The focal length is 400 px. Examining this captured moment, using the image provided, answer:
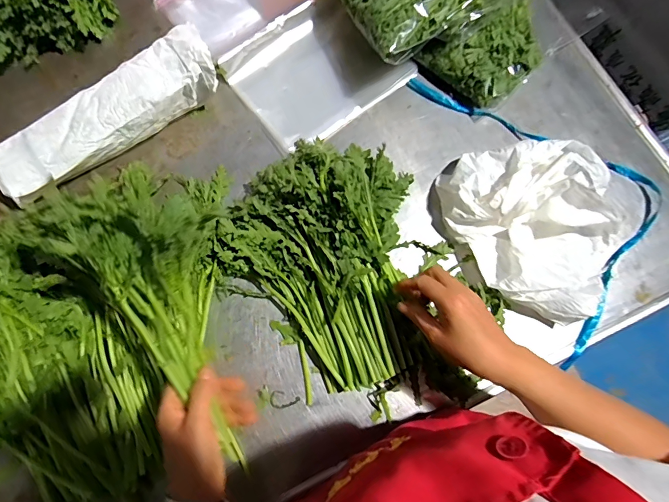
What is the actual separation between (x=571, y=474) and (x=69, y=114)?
633 mm

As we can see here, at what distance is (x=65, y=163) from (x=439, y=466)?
0.556 m

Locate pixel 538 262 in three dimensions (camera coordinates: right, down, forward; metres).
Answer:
(0.250, 0.015, 0.517)

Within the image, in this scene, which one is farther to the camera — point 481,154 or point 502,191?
point 481,154

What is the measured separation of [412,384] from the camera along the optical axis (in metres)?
0.510

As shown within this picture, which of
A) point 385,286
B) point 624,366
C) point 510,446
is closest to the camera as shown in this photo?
point 510,446

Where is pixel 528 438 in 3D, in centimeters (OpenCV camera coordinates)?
(12.4, 12.2, 27.0)

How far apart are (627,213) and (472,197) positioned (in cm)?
22.1

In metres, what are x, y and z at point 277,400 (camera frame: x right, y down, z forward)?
(-0.073, 0.188, 0.491)

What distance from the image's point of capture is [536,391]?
0.384 metres

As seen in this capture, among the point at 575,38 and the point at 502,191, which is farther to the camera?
the point at 575,38

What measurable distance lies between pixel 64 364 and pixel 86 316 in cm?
5.9

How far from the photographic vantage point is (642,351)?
1.392 meters

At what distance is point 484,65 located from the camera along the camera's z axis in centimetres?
58.9

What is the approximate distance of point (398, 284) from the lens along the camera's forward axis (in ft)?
1.491

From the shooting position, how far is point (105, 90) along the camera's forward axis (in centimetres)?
49.9

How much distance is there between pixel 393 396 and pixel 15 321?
1.498 ft

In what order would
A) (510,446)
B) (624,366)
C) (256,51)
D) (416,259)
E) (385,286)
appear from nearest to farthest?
(510,446) < (385,286) < (416,259) < (256,51) < (624,366)

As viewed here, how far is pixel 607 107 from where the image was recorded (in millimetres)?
622

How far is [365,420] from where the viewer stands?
495 millimetres

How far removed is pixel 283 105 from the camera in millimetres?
606

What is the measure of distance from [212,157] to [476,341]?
1.402ft

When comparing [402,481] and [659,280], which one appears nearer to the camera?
[402,481]
